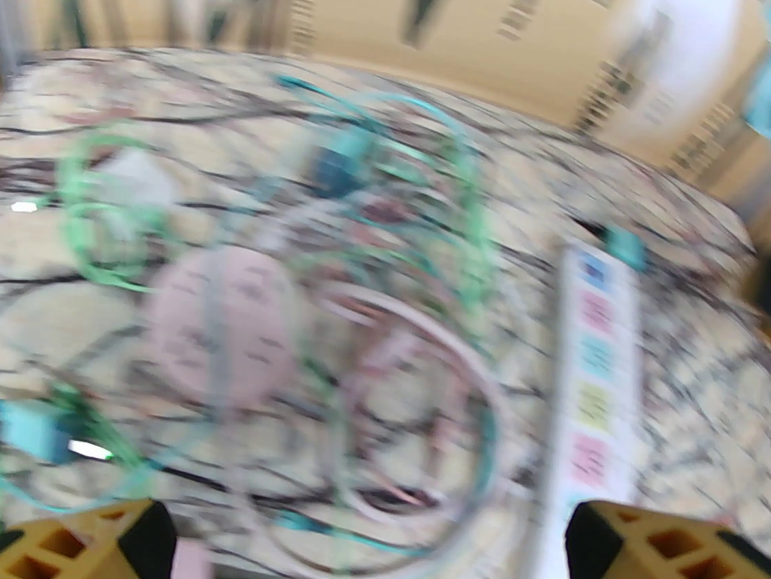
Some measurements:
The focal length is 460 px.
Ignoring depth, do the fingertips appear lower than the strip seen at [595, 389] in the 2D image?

Yes

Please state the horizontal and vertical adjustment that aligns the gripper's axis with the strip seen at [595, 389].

Right: 6.9 inches, down: 4.3 inches

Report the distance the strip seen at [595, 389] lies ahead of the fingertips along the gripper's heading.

7.0 inches

